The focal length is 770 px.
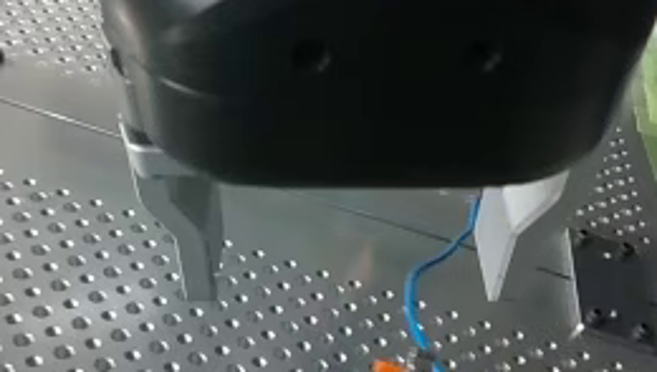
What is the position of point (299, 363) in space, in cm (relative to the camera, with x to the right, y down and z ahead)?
(-1.5, 9.1, 38.8)

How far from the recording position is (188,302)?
40.1 cm

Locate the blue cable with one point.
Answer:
(410, 304)

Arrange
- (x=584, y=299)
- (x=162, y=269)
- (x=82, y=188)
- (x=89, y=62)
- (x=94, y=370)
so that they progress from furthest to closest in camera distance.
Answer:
(x=89, y=62), (x=584, y=299), (x=82, y=188), (x=162, y=269), (x=94, y=370)

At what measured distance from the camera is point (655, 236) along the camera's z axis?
57.4cm

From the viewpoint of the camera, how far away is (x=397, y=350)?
41.5 cm

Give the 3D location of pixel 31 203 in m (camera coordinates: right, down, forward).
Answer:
(-0.168, 0.010, 0.430)

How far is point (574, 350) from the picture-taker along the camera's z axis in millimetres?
452

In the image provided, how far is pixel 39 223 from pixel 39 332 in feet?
0.259

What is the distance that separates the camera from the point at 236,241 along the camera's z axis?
0.450 metres

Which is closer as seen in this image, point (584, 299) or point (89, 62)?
point (584, 299)

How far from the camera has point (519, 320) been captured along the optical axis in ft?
1.510

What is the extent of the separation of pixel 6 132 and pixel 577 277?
1.230 feet

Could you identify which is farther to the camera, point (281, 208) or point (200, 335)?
point (281, 208)

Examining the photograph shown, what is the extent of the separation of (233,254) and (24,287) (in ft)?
0.382

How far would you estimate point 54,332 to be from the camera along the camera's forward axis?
367mm

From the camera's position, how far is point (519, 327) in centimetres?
45.5

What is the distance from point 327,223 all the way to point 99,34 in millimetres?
253
